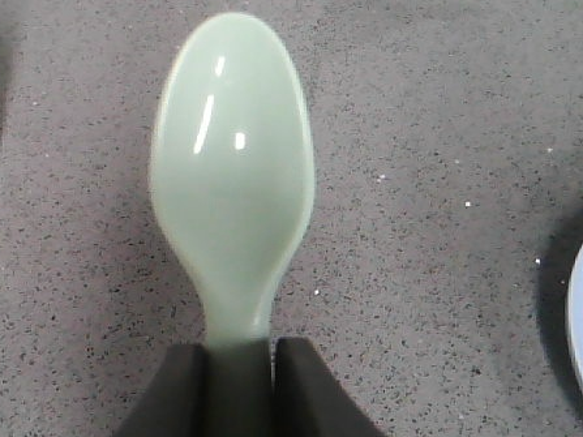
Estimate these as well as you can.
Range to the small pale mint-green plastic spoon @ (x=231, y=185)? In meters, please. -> 0.137 m
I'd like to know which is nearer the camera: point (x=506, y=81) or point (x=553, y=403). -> point (x=553, y=403)
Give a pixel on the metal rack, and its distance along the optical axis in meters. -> no metal rack in this image
